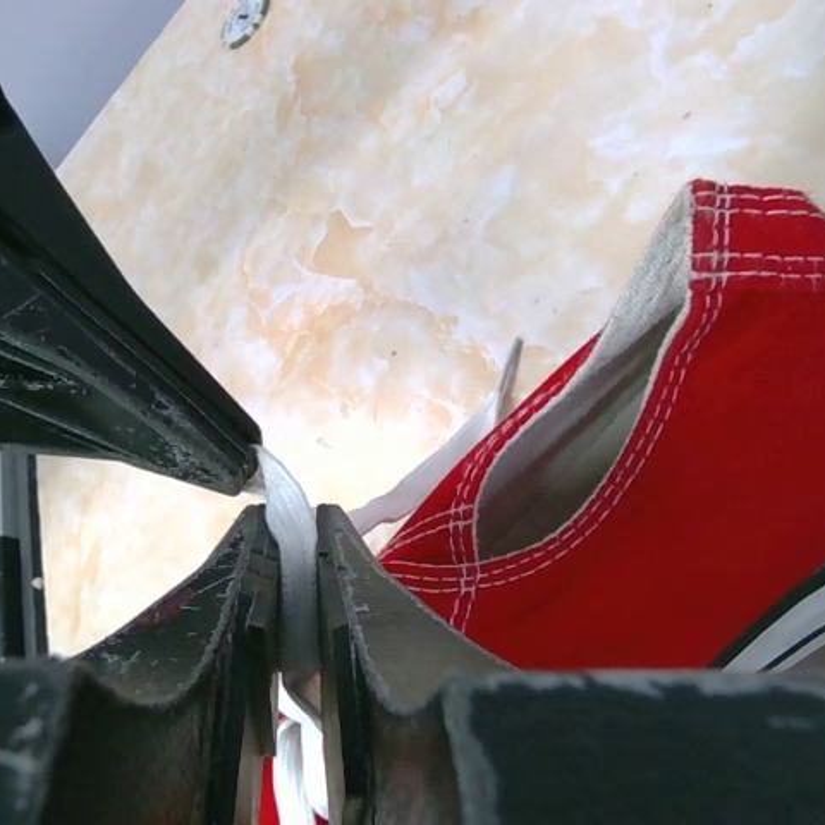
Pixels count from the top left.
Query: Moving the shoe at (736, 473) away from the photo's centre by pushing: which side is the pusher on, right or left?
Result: left
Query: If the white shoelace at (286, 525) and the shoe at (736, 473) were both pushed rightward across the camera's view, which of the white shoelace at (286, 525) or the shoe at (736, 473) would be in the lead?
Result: the shoe
